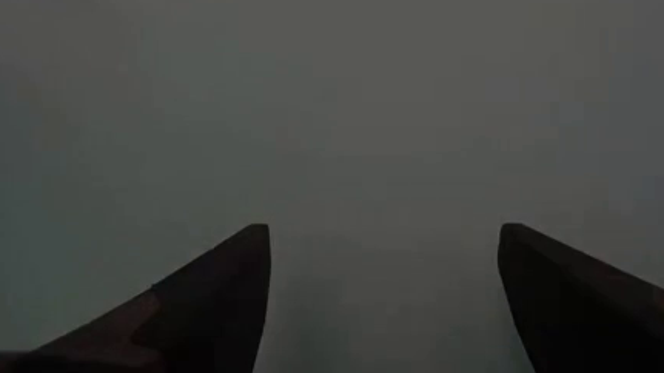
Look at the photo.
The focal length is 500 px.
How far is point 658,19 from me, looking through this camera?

About 5.6 inches from the camera.

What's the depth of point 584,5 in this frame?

The camera is 5.9 inches from point 584,5.

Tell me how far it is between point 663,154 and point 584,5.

They're about 2.1 inches apart.

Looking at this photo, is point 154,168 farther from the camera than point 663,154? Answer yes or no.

Yes

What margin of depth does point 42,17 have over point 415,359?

Approximately 3.4 inches.

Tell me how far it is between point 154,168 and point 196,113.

Straight line: 0.9 inches.

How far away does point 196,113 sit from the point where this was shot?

About 6.5 inches from the camera.

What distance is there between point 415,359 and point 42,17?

Somewhere around 7.8 inches.

